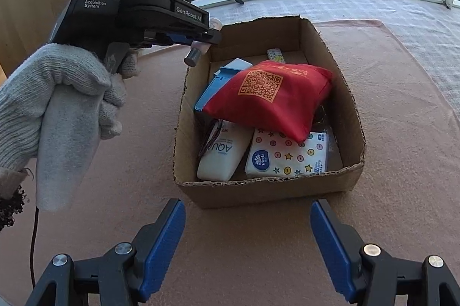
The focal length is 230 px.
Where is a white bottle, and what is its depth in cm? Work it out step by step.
Position in the image: (219, 162)
Opposite edges: (211, 146), (239, 161)
Span in pixels = √((239 - 211)² + (161 - 146)²) = 32 px
True span ≈ 3.3 cm
Distance from the camera = focal length · true span / span in pixels = 230 · 3.3 / 32 = 23.7 cm
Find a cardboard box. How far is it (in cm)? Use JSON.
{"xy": [295, 35], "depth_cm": 34.2}
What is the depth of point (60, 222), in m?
0.249
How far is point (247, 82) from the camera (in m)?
0.220
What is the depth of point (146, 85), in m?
0.382
